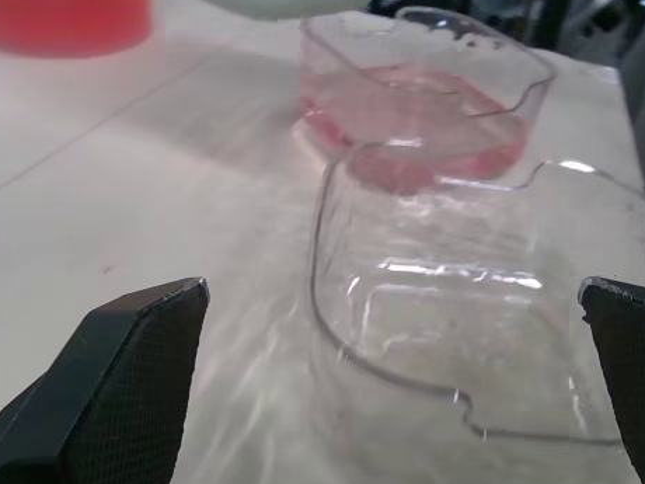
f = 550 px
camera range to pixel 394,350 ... 26 cm
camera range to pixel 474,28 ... 46 cm
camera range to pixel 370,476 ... 20 cm
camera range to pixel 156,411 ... 8 cm
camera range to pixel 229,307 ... 26 cm
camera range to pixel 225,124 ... 42 cm
